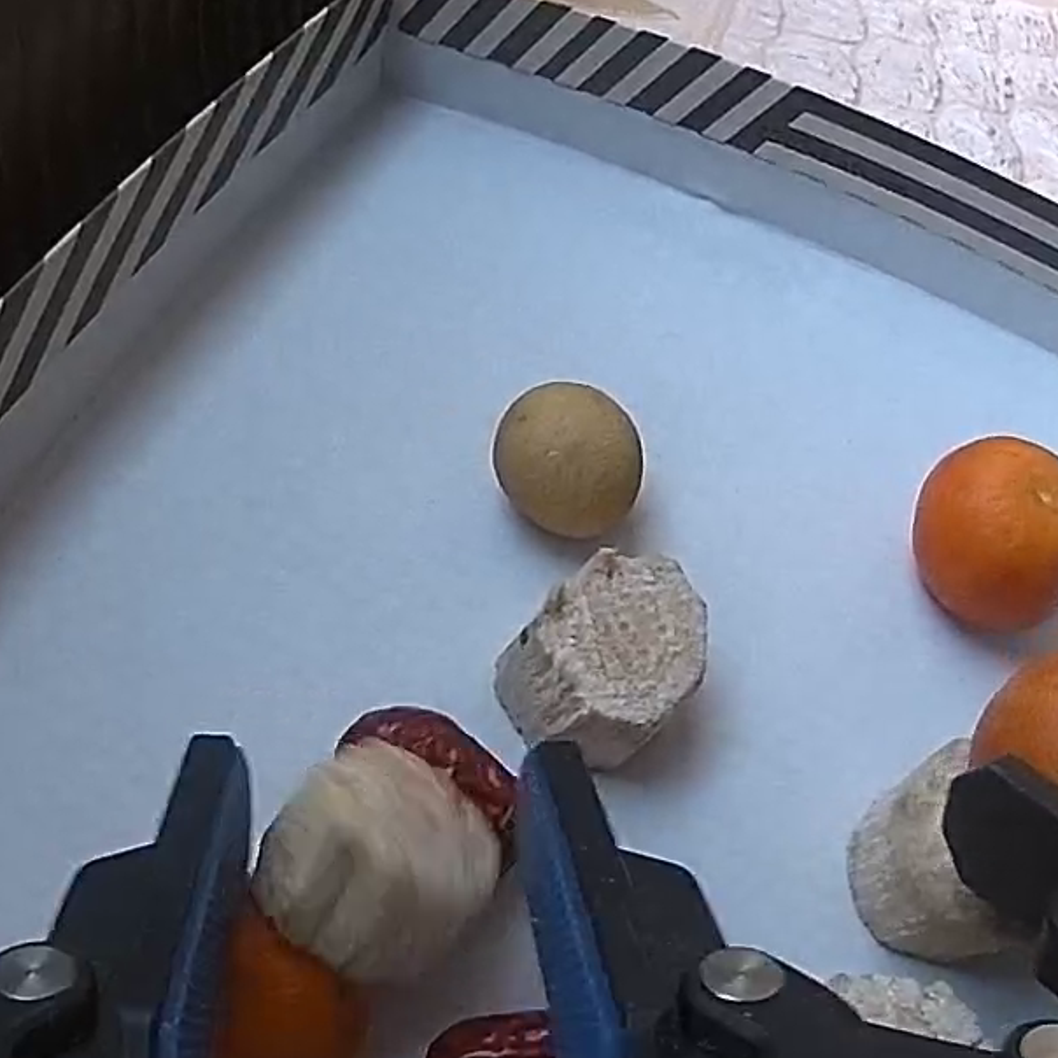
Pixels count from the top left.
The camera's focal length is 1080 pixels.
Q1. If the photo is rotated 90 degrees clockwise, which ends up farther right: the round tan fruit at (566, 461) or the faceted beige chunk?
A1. the round tan fruit

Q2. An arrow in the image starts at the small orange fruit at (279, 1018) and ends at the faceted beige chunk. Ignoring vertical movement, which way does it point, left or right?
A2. right

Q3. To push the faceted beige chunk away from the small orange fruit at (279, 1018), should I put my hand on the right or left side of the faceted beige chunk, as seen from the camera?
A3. left

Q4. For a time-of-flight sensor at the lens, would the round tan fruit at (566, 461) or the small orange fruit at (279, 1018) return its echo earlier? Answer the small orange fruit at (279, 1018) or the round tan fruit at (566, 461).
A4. the small orange fruit

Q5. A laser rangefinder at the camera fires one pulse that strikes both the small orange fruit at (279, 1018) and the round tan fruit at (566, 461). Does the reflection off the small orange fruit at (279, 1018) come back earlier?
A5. yes

